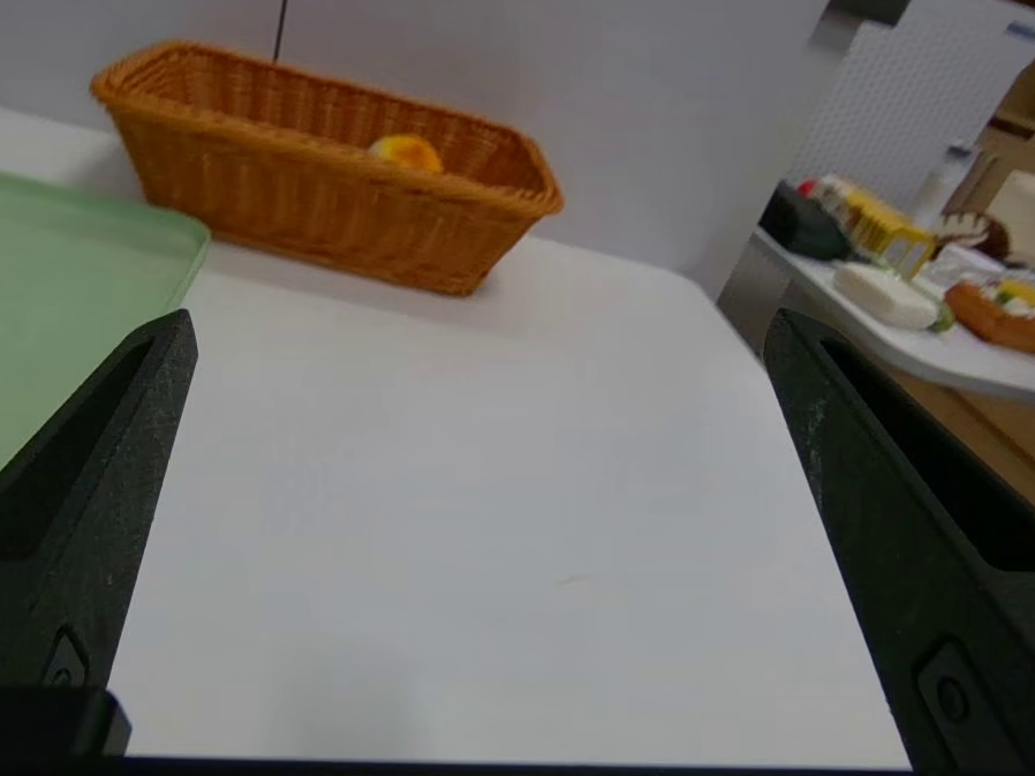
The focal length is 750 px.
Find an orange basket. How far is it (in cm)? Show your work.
Location: (250, 134)
Edge pixels: (112, 116), (531, 224)
Apparent size = √((531 − 112)² + (224 − 116)²) = 433 px
Physical size ≈ 25.3 cm
Distance from the camera = focal length × physical size ÷ apparent size = 750 × 25.3 ÷ 433 = 43.8 cm
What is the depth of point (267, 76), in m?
0.576
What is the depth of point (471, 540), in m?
0.309
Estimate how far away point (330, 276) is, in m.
0.488
